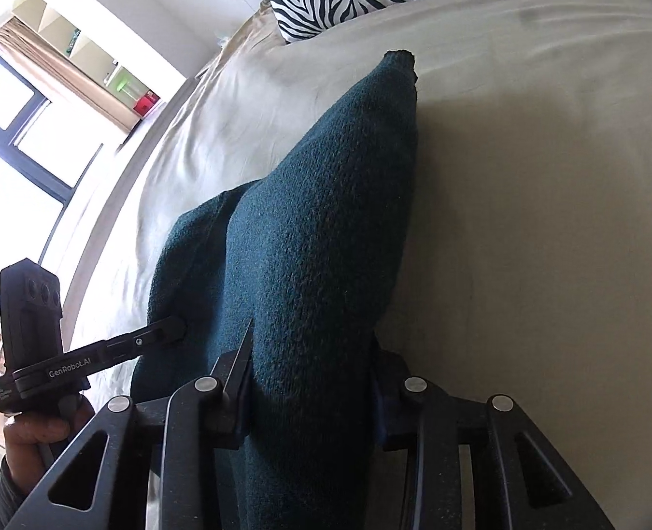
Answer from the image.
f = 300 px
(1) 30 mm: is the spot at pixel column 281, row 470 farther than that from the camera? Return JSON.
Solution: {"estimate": true}
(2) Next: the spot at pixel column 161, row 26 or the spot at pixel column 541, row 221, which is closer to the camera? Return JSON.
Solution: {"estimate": "spot at pixel column 541, row 221"}
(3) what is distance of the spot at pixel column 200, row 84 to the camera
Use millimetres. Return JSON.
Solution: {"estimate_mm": 778}
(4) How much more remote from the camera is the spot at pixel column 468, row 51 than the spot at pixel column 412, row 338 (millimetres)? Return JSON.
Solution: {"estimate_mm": 74}
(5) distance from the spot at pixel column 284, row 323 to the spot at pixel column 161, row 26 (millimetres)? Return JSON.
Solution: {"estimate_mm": 2305}
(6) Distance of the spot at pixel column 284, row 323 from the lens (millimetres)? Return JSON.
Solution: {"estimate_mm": 86}
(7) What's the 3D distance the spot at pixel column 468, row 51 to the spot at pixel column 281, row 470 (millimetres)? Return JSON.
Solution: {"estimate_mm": 349}
